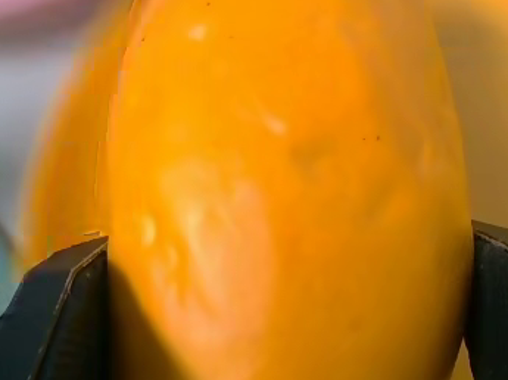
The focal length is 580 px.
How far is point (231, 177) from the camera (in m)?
0.071
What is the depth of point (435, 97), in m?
0.083
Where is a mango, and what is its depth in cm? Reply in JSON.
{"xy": [289, 218], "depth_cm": 7.0}
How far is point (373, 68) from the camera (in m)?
0.076
